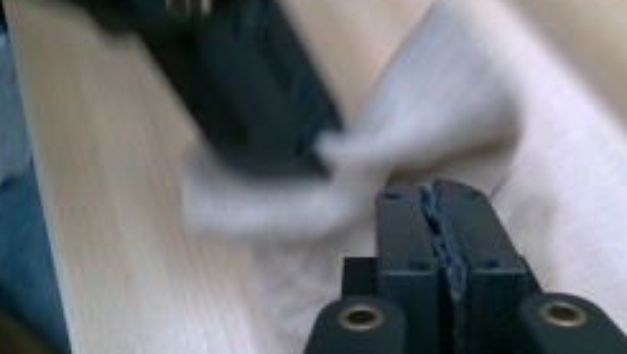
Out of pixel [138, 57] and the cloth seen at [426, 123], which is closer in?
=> the cloth seen at [426, 123]
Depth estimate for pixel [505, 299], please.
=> approximately 6.3 cm
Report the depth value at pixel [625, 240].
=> approximately 13.8 cm
